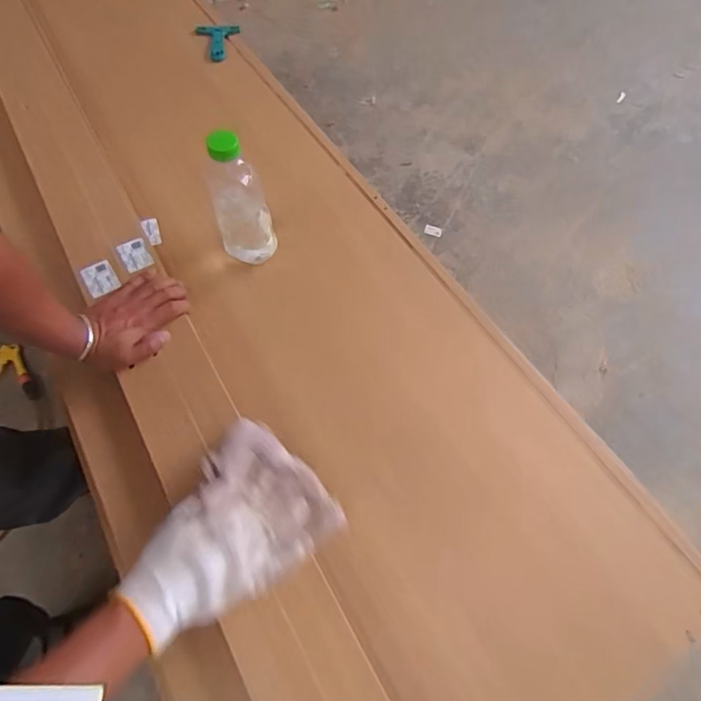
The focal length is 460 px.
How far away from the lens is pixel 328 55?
1989 mm

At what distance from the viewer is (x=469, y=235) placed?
1508mm

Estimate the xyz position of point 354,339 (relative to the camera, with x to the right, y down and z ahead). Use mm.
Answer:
(10, -21, 730)

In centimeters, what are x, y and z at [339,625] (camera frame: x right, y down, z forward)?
(-0.8, 28.9, 51.2)

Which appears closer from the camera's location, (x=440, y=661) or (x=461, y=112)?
(x=440, y=661)

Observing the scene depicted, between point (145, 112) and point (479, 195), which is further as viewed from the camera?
point (479, 195)

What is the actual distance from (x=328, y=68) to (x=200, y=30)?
1.117 metres

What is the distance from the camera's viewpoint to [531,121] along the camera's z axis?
1797 millimetres

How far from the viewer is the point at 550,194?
163.5cm

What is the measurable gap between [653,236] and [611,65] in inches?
37.22

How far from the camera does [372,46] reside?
201.2 centimetres

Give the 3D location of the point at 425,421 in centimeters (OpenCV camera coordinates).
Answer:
(11.9, 10.6, 70.1)

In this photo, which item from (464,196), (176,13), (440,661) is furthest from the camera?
(464,196)

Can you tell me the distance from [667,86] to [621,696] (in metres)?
2.311

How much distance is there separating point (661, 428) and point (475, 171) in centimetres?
106.0

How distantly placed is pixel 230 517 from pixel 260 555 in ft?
0.166

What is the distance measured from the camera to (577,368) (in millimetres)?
1305

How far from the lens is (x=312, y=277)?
757 millimetres

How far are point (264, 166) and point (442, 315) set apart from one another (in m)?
0.454

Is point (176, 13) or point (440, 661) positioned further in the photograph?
point (176, 13)

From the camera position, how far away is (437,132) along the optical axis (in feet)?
5.786

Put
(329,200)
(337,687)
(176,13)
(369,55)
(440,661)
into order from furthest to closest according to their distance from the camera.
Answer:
1. (369,55)
2. (176,13)
3. (329,200)
4. (440,661)
5. (337,687)

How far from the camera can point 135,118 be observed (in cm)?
93.8
